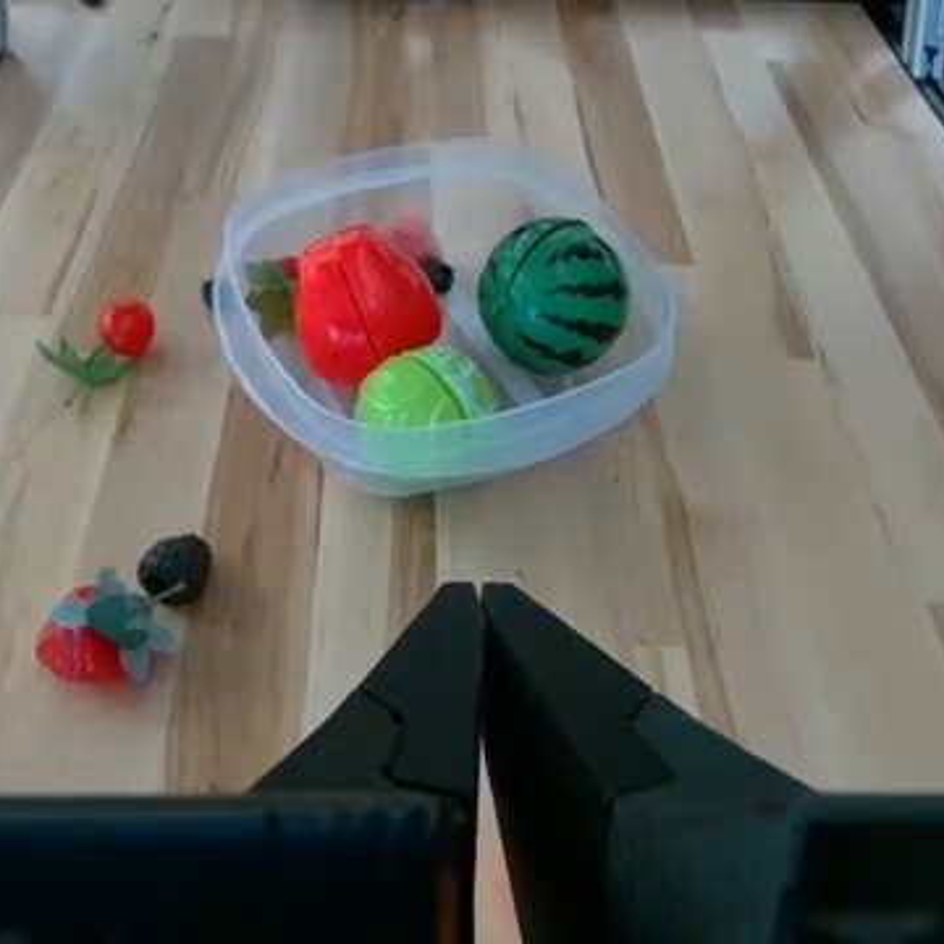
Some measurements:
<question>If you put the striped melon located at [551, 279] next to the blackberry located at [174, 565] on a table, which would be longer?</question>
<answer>the striped melon</answer>
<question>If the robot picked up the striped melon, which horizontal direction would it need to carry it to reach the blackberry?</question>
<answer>left</answer>
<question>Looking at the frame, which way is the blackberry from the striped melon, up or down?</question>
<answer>down</answer>
